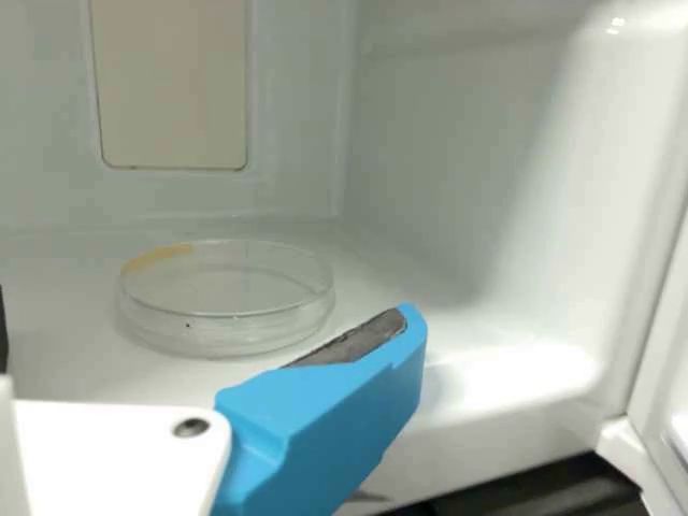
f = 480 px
Work out how far the petri dish located at column 225, row 333 is from the surface at column 135, row 165. ~0.216 m.
Work out how far the surface at column 261, row 221 is from the surface at column 450, row 205. ~0.167 m.
Work out how far the surface at column 53, row 40 is from the surface at column 540, row 38. ~0.296 m.
Work out how far the surface at column 469, row 271 is from the surface at column 398, row 63. ~0.151 m.
between the surface at column 469, row 271 and the surface at column 540, row 38 which is further from camera The surface at column 469, row 271.
Give me the depth of the petri dish located at column 225, row 333. ~0.191 m.
The surface at column 53, row 40 — depth? ~0.315 m.
Find the distance between the surface at column 450, row 205 and the camera. ~0.278 m.
